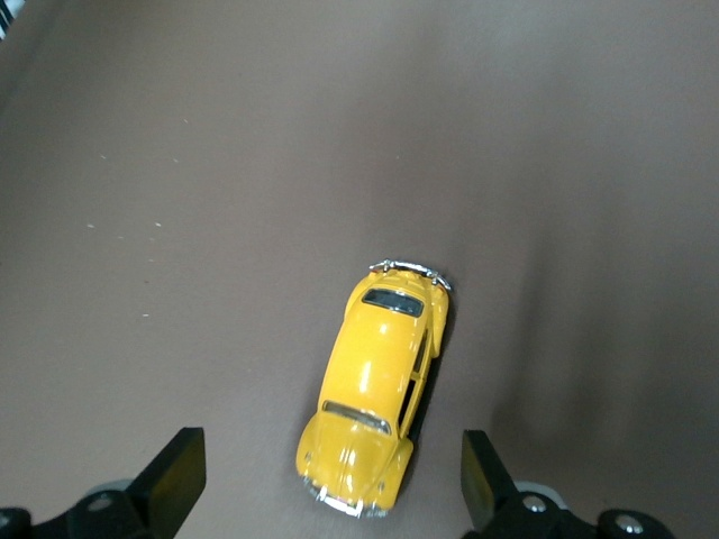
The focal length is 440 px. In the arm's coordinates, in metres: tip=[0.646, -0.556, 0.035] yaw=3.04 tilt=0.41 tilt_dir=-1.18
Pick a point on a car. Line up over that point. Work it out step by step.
Car: pixel (375, 387)
Spot straight below the gripper: (339, 437)
Offset right in the image ≈ 0.015 m
Offset up in the image ≈ 0.019 m
Image right, in the arm's axes = (cos(yaw), sin(yaw)) = (cos(3.04), sin(3.04)) = (-0.995, 0.101)
Image up, in the arm's axes = (-sin(yaw), cos(yaw)) = (-0.101, -0.995)
Move = offset right × image right + offset up × image up = 0.015 × (-0.995, 0.101) + 0.019 × (-0.101, -0.995) = (-0.017, -0.017) m
Goal = tip + move = (0.646, -0.556) + (-0.017, -0.017) = (0.629, -0.573) m
Length of the move = √((-0.017)² + (-0.017)²) = 0.024 m
Lined up already (within 0.02 m)? 0.024 ≥ 0.02, so no
